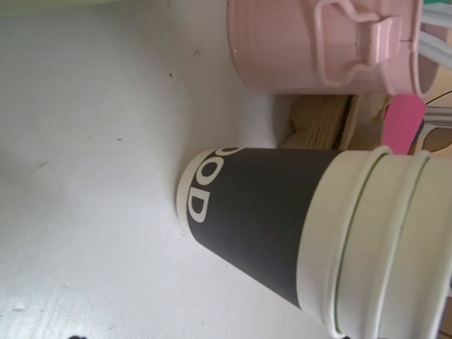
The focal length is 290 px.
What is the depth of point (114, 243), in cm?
16.4
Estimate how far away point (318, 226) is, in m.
0.122
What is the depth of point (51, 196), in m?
0.136
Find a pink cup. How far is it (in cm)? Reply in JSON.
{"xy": [324, 13], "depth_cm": 14.9}
